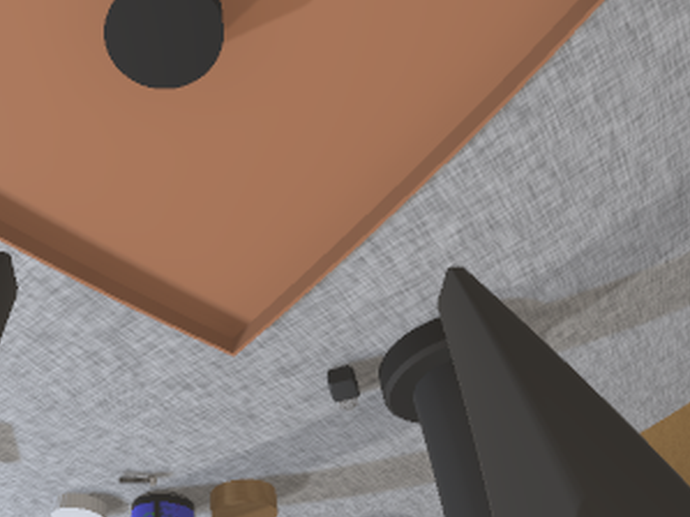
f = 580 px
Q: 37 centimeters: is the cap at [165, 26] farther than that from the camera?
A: no
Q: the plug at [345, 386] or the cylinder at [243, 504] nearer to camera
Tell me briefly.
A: The plug is nearer.
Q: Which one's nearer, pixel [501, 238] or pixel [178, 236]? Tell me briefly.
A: Should be pixel [178, 236].
